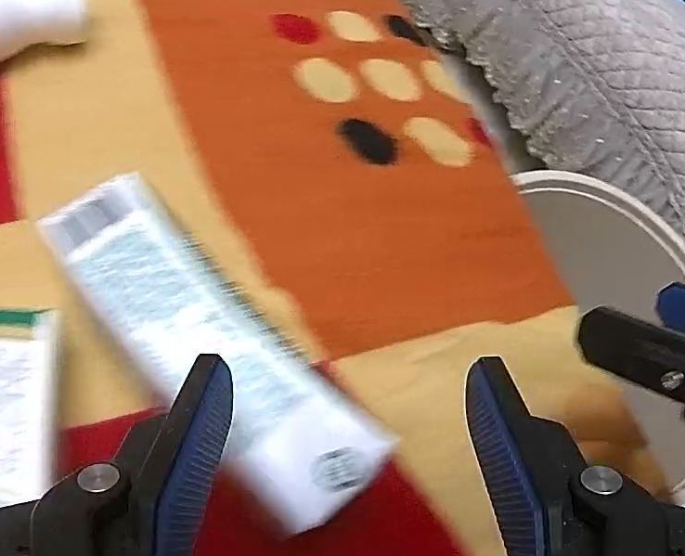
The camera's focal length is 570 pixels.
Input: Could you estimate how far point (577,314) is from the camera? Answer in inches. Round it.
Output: 10 in.
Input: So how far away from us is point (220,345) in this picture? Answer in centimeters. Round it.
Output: 15 cm.
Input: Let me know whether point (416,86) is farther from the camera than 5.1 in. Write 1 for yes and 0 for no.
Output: 1
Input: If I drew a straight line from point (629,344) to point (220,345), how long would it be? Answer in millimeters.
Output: 118 mm.
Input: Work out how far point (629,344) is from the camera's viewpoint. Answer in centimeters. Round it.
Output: 16 cm.
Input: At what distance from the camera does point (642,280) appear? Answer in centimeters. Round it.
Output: 45 cm.
